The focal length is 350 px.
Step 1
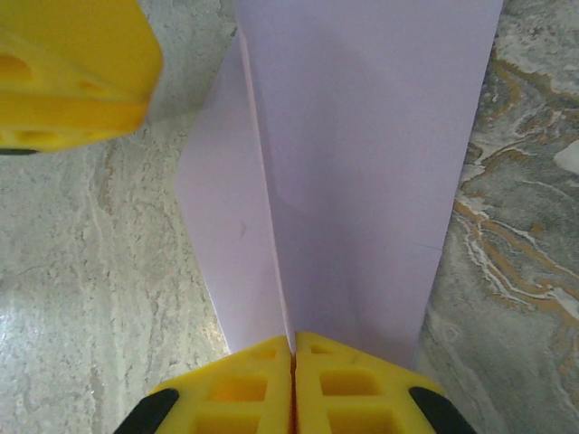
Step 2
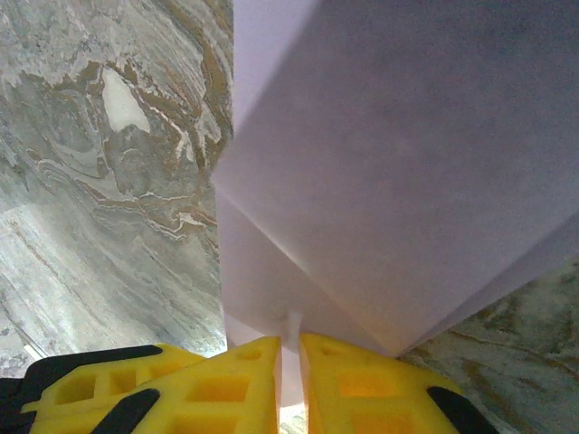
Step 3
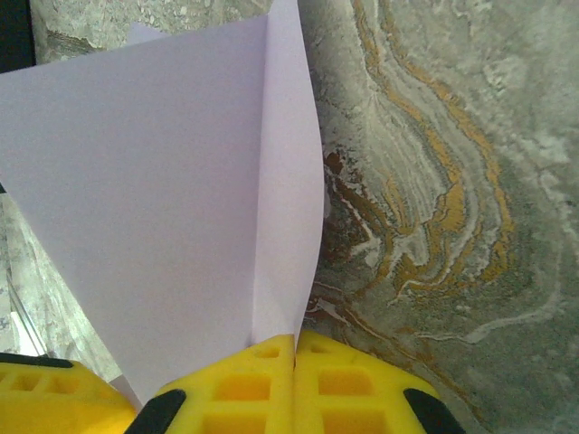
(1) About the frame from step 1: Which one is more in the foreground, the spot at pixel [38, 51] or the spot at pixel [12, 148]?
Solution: the spot at pixel [38, 51]
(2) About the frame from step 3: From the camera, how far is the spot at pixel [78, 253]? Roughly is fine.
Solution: 4 inches
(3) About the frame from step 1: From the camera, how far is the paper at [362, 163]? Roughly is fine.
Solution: 4 inches
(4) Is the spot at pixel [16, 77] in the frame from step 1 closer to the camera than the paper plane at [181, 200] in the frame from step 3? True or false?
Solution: true
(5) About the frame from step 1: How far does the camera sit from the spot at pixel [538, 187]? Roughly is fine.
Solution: 4 inches
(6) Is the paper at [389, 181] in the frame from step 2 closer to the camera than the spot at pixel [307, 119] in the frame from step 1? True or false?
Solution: true
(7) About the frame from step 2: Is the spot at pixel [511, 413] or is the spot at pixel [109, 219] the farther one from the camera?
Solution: the spot at pixel [109, 219]
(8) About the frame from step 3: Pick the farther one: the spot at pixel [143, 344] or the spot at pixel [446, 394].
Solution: the spot at pixel [143, 344]
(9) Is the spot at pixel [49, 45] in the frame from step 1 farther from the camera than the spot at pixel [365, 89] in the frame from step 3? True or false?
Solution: false
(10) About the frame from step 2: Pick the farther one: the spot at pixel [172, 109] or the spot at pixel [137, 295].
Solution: the spot at pixel [137, 295]
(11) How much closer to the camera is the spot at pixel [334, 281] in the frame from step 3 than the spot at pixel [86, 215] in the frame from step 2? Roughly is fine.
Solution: 2 inches
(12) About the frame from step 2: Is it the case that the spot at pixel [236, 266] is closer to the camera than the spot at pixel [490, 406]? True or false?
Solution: false
